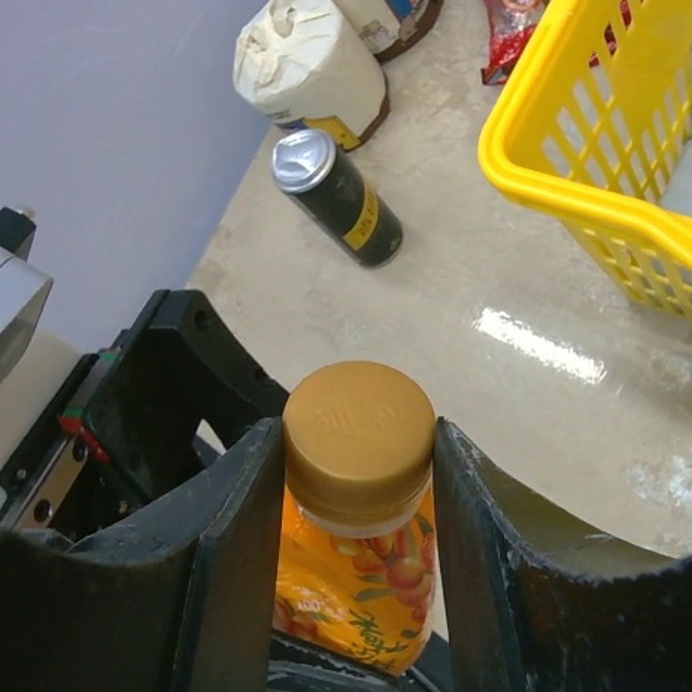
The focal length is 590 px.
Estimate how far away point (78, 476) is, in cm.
17.7
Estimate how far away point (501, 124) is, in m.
0.257
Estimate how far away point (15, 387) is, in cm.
15.9
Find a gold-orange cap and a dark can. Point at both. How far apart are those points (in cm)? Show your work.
Gold-orange cap: pixel (357, 428), depth ≈ 14.4 cm
Dark can: pixel (336, 197), depth ≈ 45.4 cm
Gap in the image plane ≈ 14.5 cm
Depth gap = 45.4 - 14.4 = 31.0 cm
Total distance = sqrt(gap in the image plane^2 + depth gap^2) = sqrt(14.5^2 + 31.0^2) = 34.2 cm
